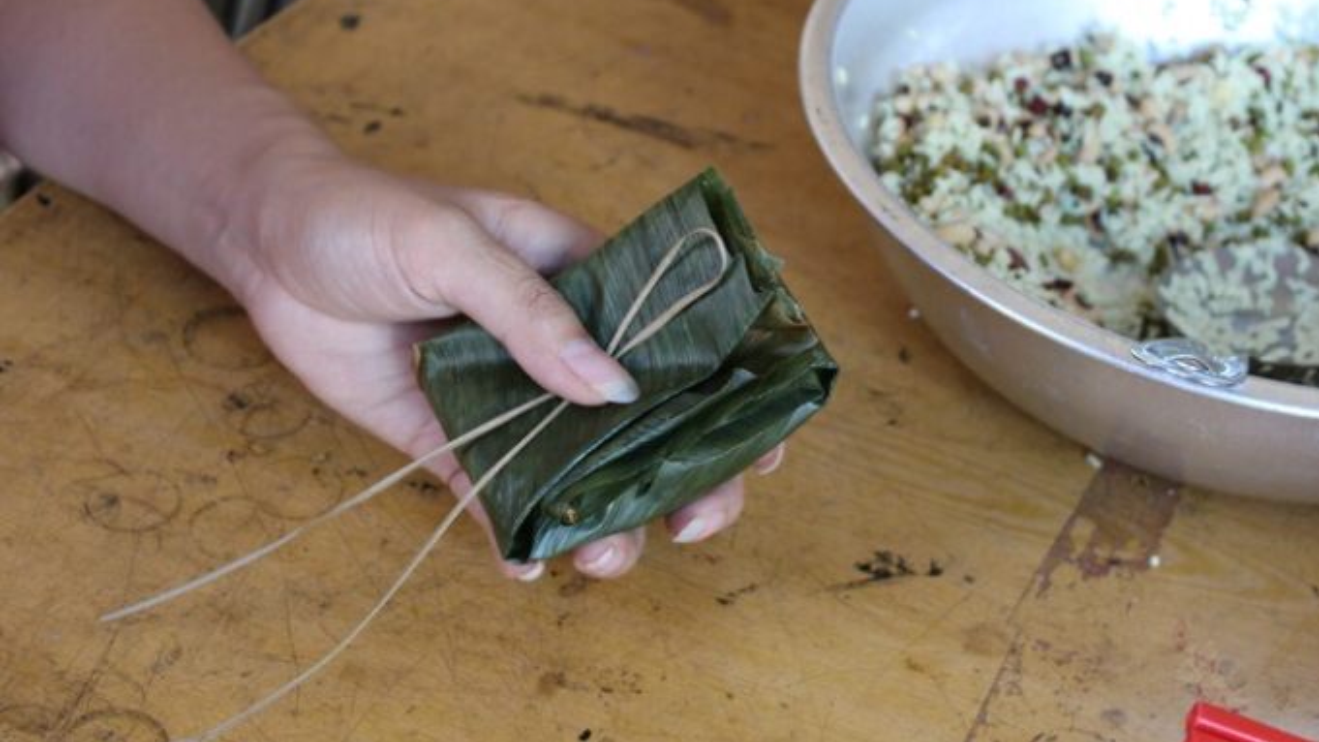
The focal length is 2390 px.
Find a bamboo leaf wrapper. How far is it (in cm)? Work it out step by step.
Pixel: (678, 380)
Edge pixels: (481, 496), (783, 283)
Apparent size = sqrt((783 - 481)^2 + (496 - 283)^2) = 370 px
Actual size: about 11.0 cm
Depth = focal length * actual size / apparent size = 2390 * 11.0 / 370 = 71.1 cm
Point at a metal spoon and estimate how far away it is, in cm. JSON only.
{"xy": [1271, 305], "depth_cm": 84.6}
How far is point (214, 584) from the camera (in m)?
0.74
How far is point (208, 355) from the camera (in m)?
0.81
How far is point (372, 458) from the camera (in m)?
0.79
